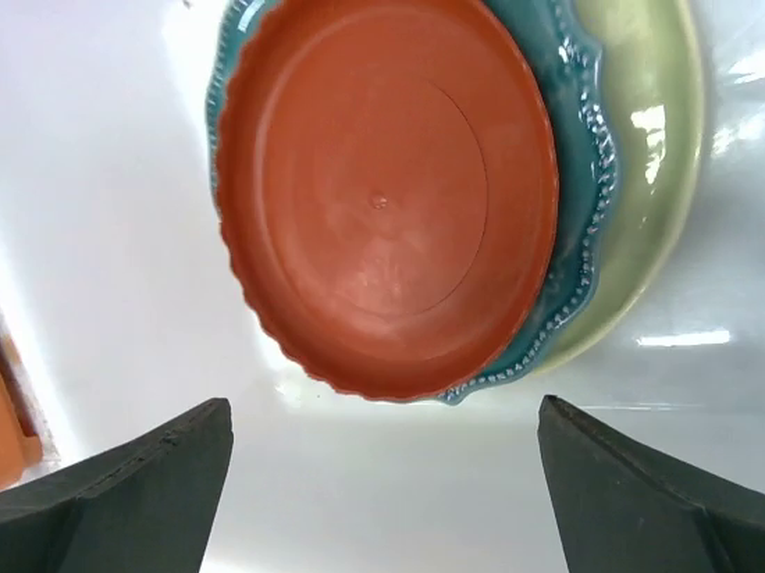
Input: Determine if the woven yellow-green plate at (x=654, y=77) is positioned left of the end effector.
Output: No
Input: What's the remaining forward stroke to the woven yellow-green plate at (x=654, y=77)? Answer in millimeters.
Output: 101 mm
